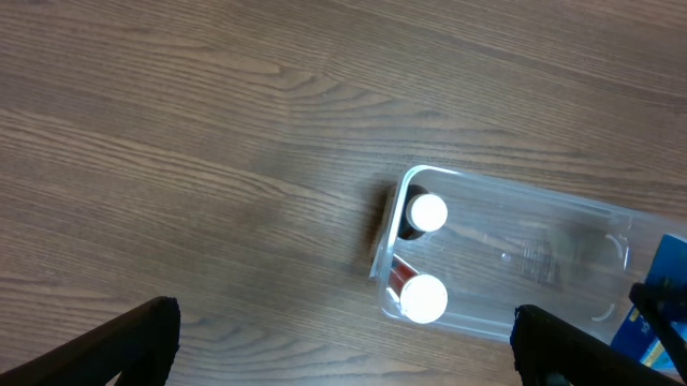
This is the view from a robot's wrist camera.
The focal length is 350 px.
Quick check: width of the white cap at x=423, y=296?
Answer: 3.4 centimetres.
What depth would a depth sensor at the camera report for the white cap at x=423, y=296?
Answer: 24.6 centimetres.
